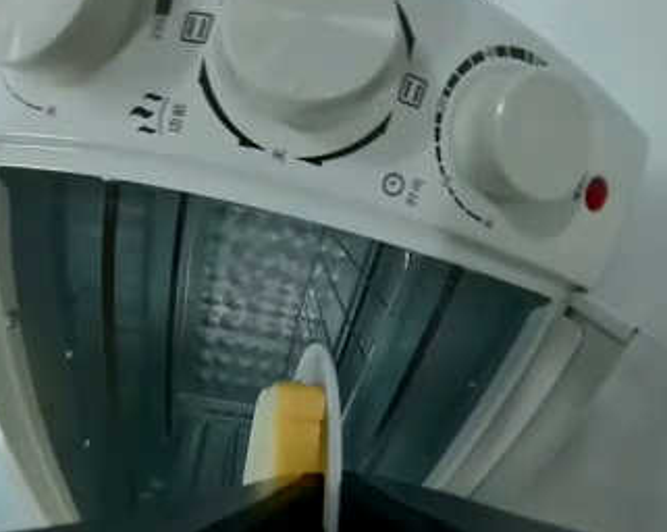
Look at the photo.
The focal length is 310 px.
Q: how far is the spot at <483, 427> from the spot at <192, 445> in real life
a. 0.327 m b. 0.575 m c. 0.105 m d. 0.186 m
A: a
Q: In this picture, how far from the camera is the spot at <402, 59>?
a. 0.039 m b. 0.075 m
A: b
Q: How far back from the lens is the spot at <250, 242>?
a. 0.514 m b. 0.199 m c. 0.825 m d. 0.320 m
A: d
